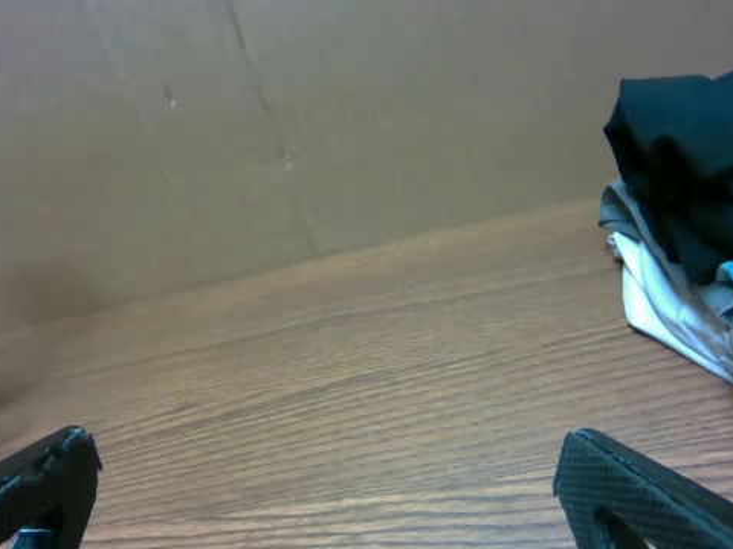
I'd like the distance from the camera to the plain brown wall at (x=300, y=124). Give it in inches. 22.1in, roughly.
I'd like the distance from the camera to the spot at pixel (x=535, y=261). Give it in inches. 19.8in, roughly.
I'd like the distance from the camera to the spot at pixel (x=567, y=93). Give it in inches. 21.7in, roughly.
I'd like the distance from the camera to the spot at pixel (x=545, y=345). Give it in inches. 15.3in, roughly.
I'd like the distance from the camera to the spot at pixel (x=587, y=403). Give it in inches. 13.0in, roughly.
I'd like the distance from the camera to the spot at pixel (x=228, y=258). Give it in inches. 25.3in, roughly.
